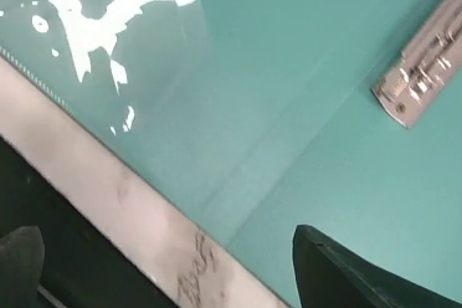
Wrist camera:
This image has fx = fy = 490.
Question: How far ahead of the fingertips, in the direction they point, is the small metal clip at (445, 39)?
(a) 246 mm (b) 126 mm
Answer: (b)

